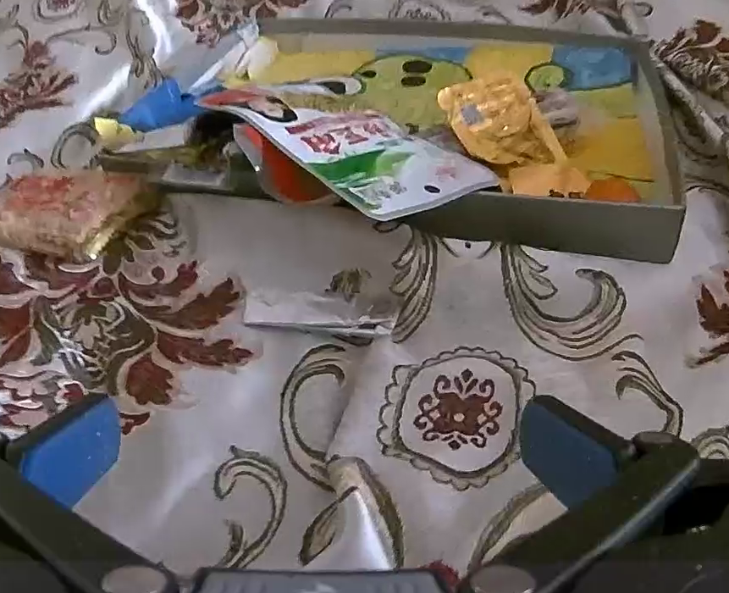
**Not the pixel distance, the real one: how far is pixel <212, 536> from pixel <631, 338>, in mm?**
About 193 mm, straight-line.

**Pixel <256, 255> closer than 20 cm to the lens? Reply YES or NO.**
NO

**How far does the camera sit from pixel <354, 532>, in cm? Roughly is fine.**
18 cm from the camera.

